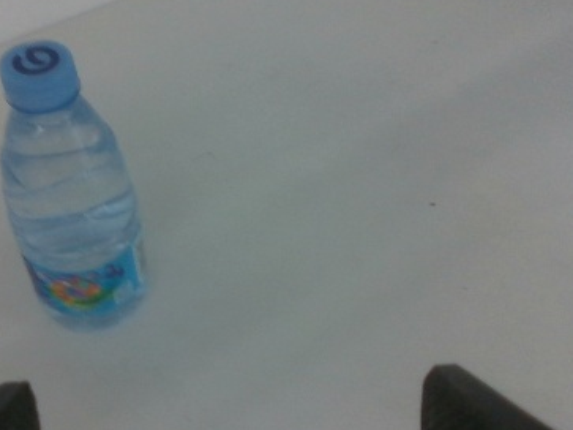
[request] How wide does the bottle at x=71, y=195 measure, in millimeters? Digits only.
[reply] 60
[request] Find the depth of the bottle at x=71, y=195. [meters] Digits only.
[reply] 0.337
